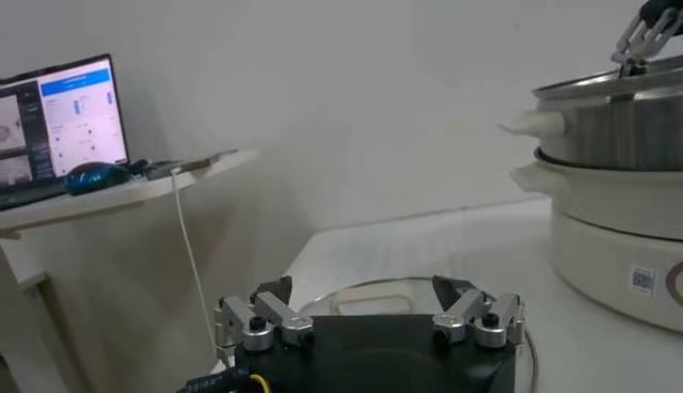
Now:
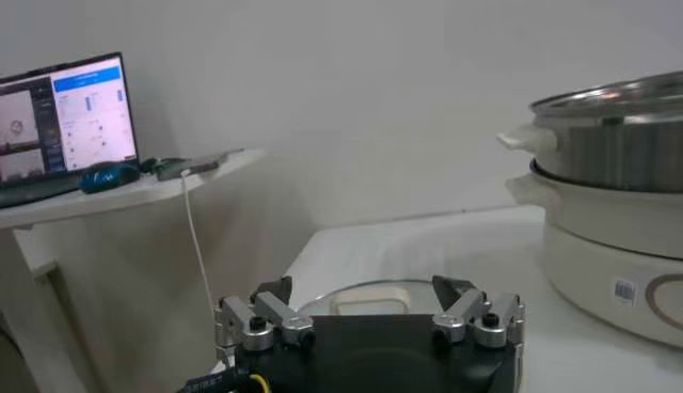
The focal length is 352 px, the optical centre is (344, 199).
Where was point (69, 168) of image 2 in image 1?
[58, 174]
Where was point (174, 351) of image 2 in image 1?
[170, 362]
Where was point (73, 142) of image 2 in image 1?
[61, 147]
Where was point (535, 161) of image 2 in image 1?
[540, 149]
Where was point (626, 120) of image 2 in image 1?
[637, 95]
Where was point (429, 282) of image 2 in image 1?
[431, 281]
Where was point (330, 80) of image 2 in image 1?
[324, 78]
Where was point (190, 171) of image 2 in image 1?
[181, 169]
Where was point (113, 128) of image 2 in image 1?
[103, 132]
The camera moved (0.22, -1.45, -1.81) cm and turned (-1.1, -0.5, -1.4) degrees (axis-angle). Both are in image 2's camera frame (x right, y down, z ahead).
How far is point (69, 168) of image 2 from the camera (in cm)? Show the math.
In image 1: (58, 174)
Lens distortion: small
With the camera's turn undone = (58, 174) rotated by (1.1, 0.5, 1.4) degrees = (63, 160)
Shift in y = 160 - 168 = -8 px, too small to triangulate
Depth ≈ 75.8 cm
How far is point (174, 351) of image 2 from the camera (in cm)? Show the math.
In image 1: (170, 362)
Lens distortion: small
With the camera's turn undone = (170, 362) rotated by (1.1, 0.5, 1.4) degrees = (171, 349)
Shift in x = 171 - 174 = -3 px, too small to triangulate
Depth ≈ 102.4 cm
